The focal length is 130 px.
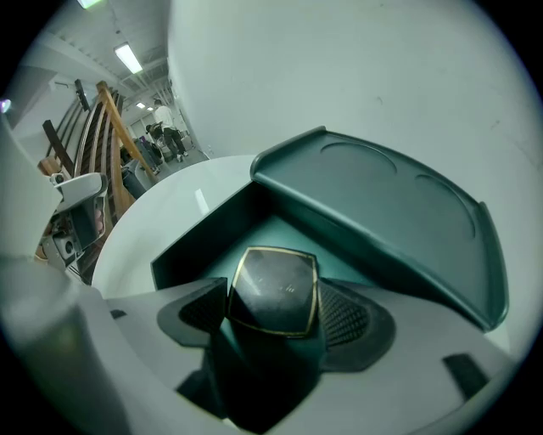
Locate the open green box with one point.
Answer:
(400,221)

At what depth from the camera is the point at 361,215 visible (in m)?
0.071

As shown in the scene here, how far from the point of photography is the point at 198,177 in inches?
11.10

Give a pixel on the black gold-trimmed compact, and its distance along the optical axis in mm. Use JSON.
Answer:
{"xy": [272, 284], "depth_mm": 90}

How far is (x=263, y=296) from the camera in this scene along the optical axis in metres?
0.086

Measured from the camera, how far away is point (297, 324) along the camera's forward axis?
72 millimetres

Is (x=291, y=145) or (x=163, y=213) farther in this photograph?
(x=163, y=213)

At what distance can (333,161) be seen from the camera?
113 mm

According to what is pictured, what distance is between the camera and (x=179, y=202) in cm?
23.1

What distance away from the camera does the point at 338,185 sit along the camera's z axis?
3.56 inches

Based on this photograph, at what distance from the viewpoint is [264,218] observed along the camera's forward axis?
0.158 m

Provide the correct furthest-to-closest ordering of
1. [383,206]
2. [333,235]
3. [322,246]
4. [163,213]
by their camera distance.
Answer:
[163,213] > [322,246] > [333,235] > [383,206]

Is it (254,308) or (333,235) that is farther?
(333,235)

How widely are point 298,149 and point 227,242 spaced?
129 millimetres

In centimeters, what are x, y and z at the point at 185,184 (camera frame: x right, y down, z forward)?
(-20.9, -7.9, 27.3)

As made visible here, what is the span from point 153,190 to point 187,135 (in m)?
3.545

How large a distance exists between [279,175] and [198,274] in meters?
0.136

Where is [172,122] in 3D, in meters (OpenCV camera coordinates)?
(-2.216, -2.127, 2.061)

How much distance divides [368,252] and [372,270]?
0.110 ft
